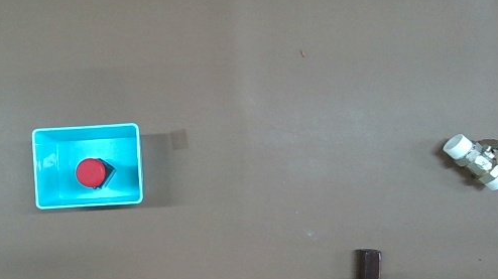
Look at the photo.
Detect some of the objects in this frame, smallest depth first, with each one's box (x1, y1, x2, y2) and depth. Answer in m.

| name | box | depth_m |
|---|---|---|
| red push button | [76, 158, 107, 188] | 0.518 |
| blue plastic tray | [32, 123, 143, 210] | 0.595 |

